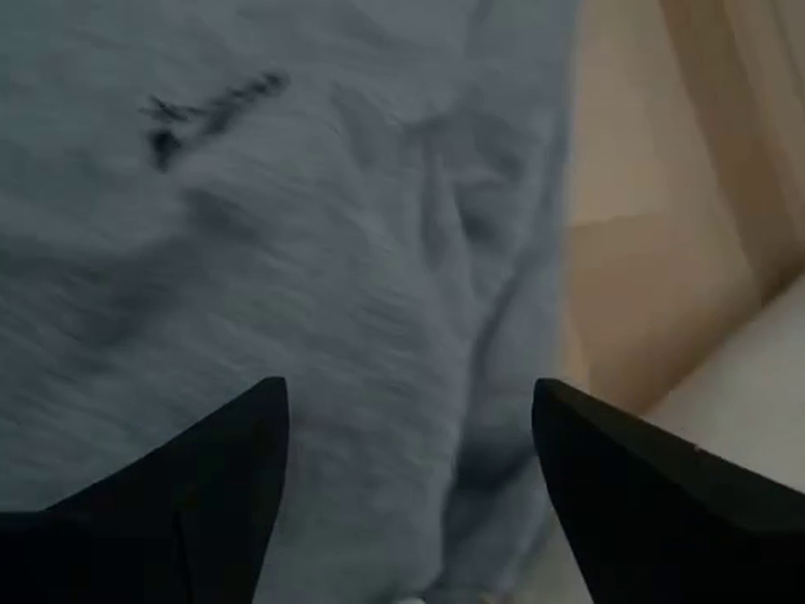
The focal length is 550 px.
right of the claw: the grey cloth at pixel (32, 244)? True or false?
false
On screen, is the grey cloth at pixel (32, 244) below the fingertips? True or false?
False.
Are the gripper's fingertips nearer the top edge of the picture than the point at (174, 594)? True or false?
True.
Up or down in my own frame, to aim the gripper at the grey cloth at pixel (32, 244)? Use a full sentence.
For pointing at the grey cloth at pixel (32, 244), the required vertical shift in the gripper frame is up.
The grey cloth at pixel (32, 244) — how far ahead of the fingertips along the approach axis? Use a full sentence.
To be level with the grey cloth at pixel (32, 244), the gripper must still advance 1.3 in.
